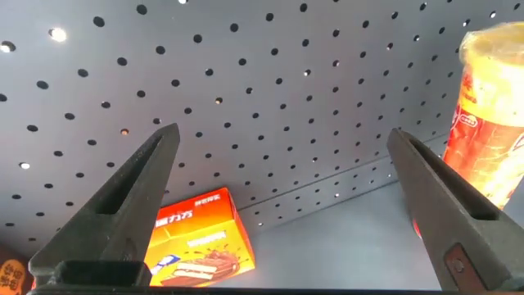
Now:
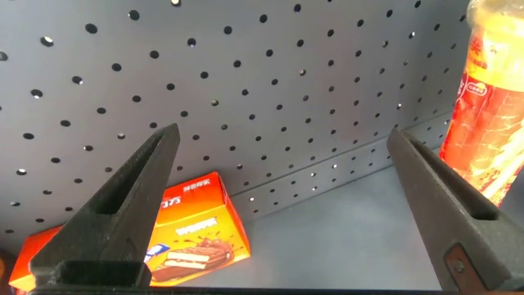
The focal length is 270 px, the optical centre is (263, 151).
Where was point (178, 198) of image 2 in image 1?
[189, 212]
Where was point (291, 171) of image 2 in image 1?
[295, 187]
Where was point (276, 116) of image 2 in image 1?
[283, 137]
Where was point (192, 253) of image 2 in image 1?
[201, 264]
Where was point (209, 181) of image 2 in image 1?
[219, 196]
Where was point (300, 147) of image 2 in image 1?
[305, 165]
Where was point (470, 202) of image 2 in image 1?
on the gripper
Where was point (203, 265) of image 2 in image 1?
[210, 276]
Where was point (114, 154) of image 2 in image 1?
hidden
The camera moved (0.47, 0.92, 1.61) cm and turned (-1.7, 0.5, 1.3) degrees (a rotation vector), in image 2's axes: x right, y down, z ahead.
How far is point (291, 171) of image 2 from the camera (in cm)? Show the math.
Same point in image 1: (295, 187)
Lens distortion: small
With the camera's turn undone = (295, 187) rotated by (1.7, -0.5, -1.3) degrees = (293, 178)
Disparity in y = 178 - 171 = 7 px, too small to triangulate
Depth by eye ~ 28.3 cm
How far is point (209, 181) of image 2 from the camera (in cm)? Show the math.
Same point in image 1: (219, 196)
Lens distortion: small
With the camera's turn undone = (219, 196) rotated by (1.7, -0.5, -1.3) degrees = (218, 189)
Disparity in x = 218 - 209 = 9 px, too small to triangulate
Depth by eye ~ 23.4 cm
